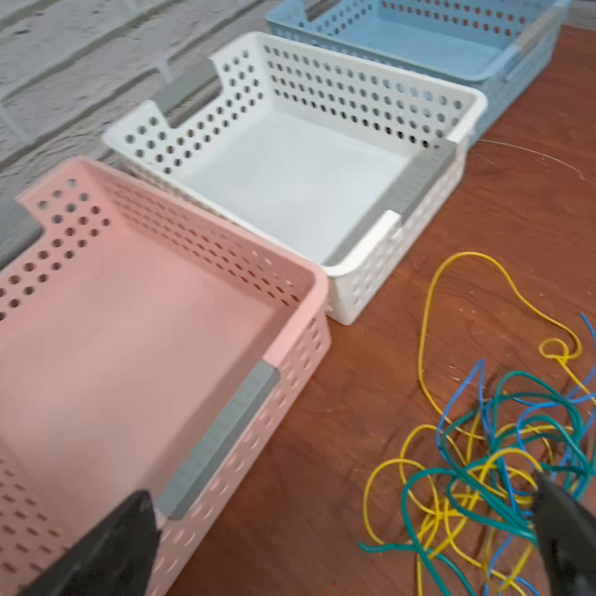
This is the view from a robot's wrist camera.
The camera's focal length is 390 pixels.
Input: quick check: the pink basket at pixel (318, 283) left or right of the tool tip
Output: left
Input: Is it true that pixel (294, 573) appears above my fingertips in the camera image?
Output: no
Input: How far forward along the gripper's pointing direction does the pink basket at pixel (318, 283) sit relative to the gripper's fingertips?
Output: 14.8 cm
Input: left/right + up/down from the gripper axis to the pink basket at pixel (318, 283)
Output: left 1.9 cm; down 2.1 cm
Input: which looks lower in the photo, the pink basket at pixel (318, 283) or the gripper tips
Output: the gripper tips
